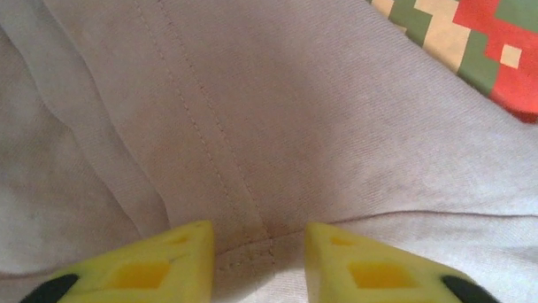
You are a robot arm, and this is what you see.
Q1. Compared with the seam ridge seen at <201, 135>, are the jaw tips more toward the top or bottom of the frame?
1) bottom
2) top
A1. 1)

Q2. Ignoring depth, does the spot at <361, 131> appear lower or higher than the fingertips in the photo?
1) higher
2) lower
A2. 1)

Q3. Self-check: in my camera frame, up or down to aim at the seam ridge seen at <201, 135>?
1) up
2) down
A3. 1)

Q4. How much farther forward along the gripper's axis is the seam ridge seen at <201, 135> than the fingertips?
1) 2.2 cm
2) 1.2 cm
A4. 1)

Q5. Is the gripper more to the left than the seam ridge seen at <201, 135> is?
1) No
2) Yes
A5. 1)

